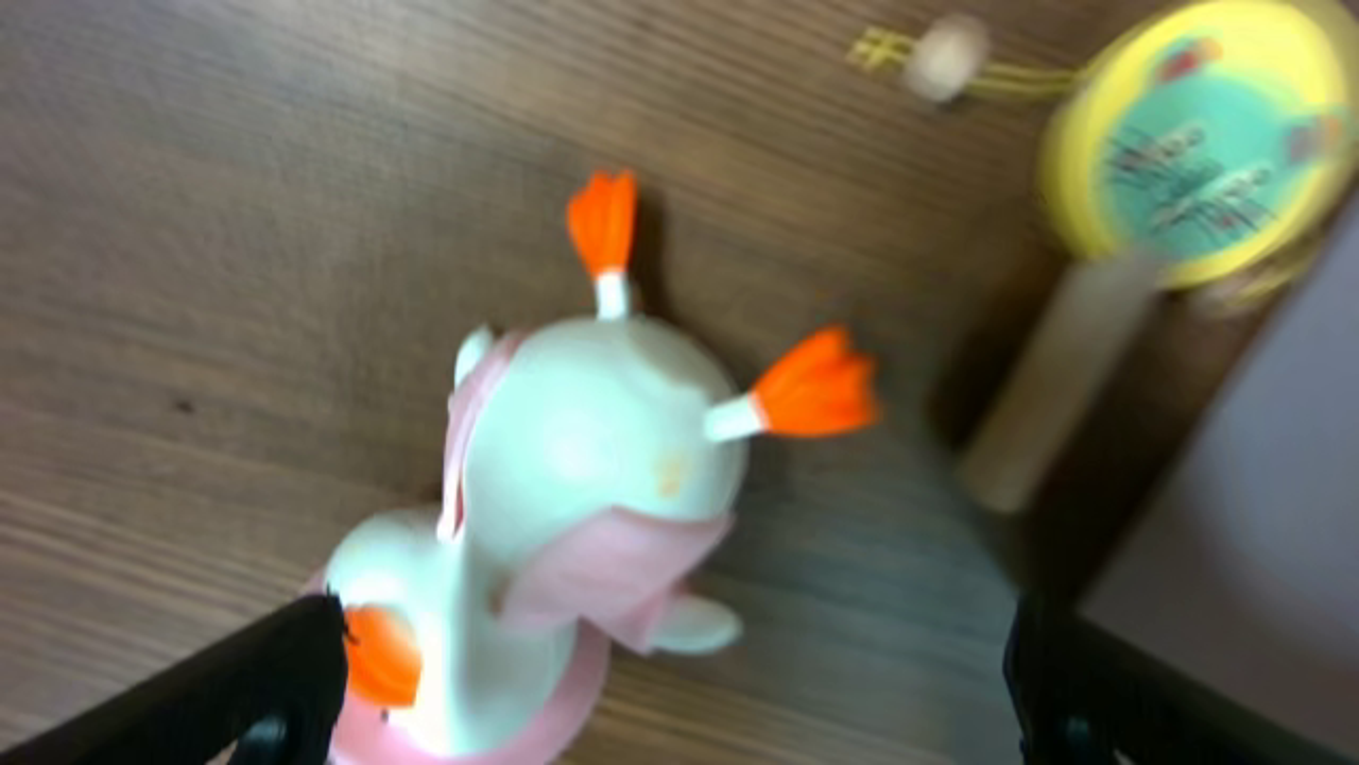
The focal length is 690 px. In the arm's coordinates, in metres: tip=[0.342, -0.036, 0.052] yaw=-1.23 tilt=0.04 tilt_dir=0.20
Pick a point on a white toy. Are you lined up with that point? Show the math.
White toy: at (601, 417)
Where the gripper would land: (675, 545)
Error right in the picture ~ -0.012 m
Error up in the picture ~ 0.021 m
Picture right, in the arm's axes = (cos(yaw), sin(yaw)) = (cos(-1.23), sin(-1.23)) = (0.334, -0.942)
Picture up, in the arm's axes = (-sin(yaw), cos(yaw)) = (0.942, 0.334)
Move = error right * picture right + error up * picture up = -0.012 * (0.334, -0.942) + 0.021 * (0.942, 0.334) = (0.016, 0.018) m
Target = tip + move = (0.342, -0.036) + (0.016, 0.018) = (0.358, -0.018) m
Distance to move = sqrt(0.016**2 + 0.018**2) = 0.024 m
Lined up (within 0.02 m)? 0.024 >= 0.02, so no
